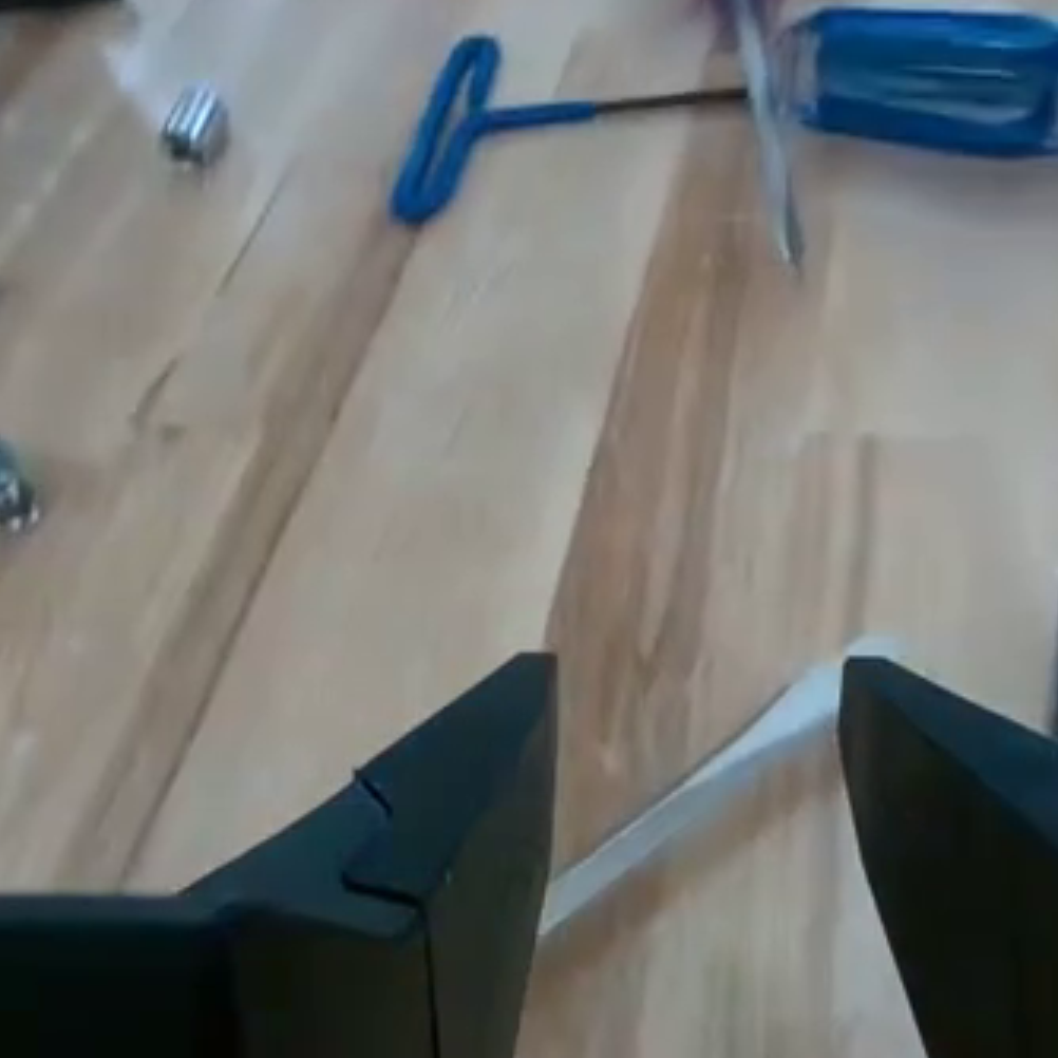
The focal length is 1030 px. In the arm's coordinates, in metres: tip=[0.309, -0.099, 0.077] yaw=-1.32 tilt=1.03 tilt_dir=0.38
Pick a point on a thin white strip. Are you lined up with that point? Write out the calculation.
Thin white strip: at (723, 777)
Where the gripper would land if lowered straight down: (762, 916)
Error right in the image ≈ -0.004 m
Error up in the image ≈ 0.024 m
Image right, in the arm's axes = (cos(yaw), sin(yaw)) = (cos(-1.32), sin(-1.32)) = (0.248, -0.969)
Image up, in the arm's axes = (-sin(yaw), cos(yaw)) = (0.969, 0.248)
Move = error right × image right + error up × image up = -0.004 × (0.248, -0.969) + 0.024 × (0.969, 0.248) = (0.022, 0.010) m
Target = tip + move = (0.309, -0.099) + (0.022, 0.010) = (0.331, -0.089) m
Length of the move = √(0.022² + 0.010²) = 0.024 m
Lined up (within 0.02 m)? 0.024 ≥ 0.02, so no
